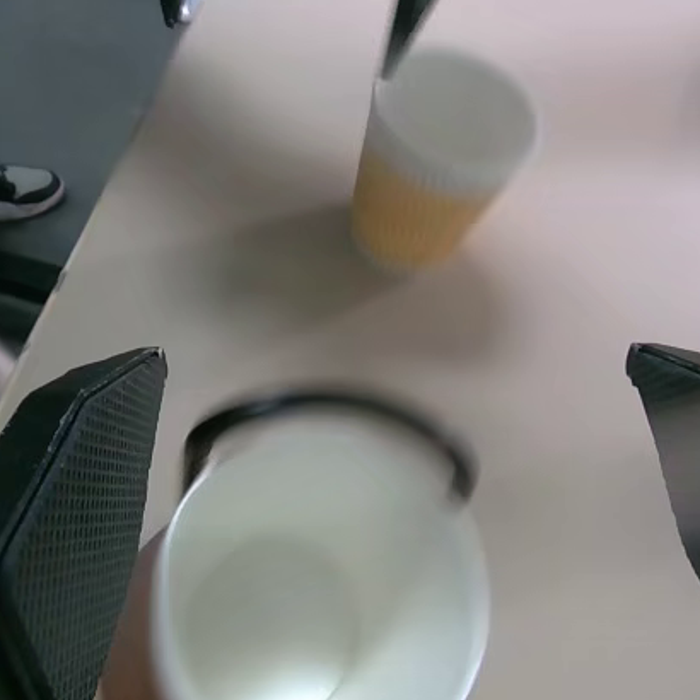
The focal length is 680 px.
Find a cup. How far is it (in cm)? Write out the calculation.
Pixel: (451, 130)
Edge pixels: (358, 243), (492, 66)
Apparent size = sqrt((492 - 358)**2 + (243 - 66)**2) = 222 px
True size ~ 9.7 cm
Depth = focal length * true size / apparent size = 680 * 9.7 / 222 = 29.7 cm
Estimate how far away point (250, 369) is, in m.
0.28
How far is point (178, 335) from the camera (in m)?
0.28
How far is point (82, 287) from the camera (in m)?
0.29
